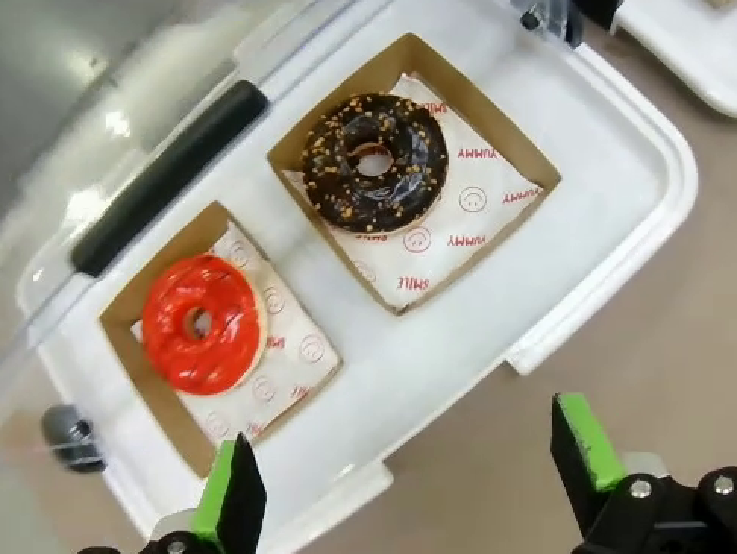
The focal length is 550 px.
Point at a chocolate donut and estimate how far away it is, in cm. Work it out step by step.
Location: (357, 201)
Endpoints: (302, 163), (446, 163)
Size in pixels = 446 - 302 = 144 px
Actual size ≈ 8.9 cm
Depth = focal length · actual size / size in pixels = 550 · 8.9 / 144 = 34.0 cm
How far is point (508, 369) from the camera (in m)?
0.328
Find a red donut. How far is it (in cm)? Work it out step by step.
Location: (205, 336)
Endpoints: (157, 280), (247, 370)
Size in pixels = √((247 - 157)² + (370 - 280)²) = 127 px
Actual size ≈ 8.5 cm
Depth = focal length · actual size / size in pixels = 550 · 8.5 / 127 = 36.8 cm
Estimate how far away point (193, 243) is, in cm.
37.0
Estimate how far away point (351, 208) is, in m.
0.331
